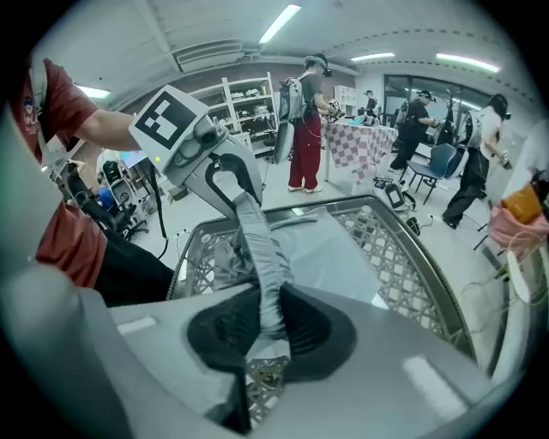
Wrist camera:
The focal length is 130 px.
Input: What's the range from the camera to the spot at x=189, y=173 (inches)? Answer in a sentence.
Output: The estimated depth of the spot at x=189, y=173 from the camera is 5.4 inches.
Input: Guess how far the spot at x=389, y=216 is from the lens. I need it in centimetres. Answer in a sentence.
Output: The camera is separated from the spot at x=389, y=216 by 30.4 centimetres.
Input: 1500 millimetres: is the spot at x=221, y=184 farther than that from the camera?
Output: Yes
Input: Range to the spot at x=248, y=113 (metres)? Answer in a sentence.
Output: Measured from the camera, the spot at x=248, y=113 is 2.494 metres away.
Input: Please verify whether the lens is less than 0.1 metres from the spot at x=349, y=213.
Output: No
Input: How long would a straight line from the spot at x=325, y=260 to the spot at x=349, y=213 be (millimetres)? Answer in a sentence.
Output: The distance from the spot at x=325, y=260 to the spot at x=349, y=213 is 177 millimetres.
